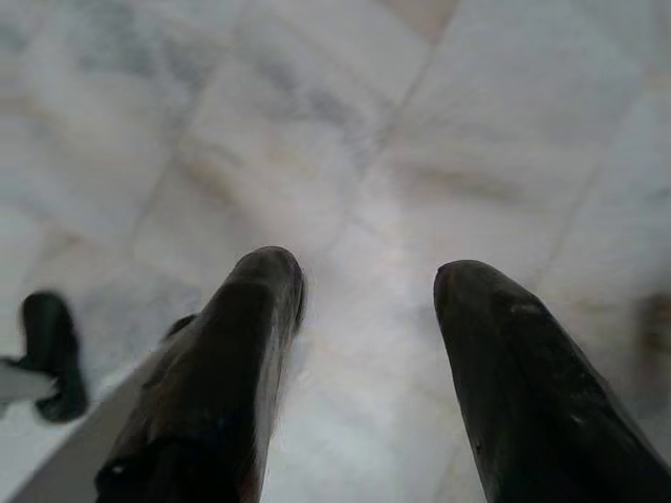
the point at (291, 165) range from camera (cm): 65.4
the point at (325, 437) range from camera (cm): 65.0
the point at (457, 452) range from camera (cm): 65.7
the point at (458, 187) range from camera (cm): 66.2
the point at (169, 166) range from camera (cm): 64.8
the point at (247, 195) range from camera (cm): 65.1
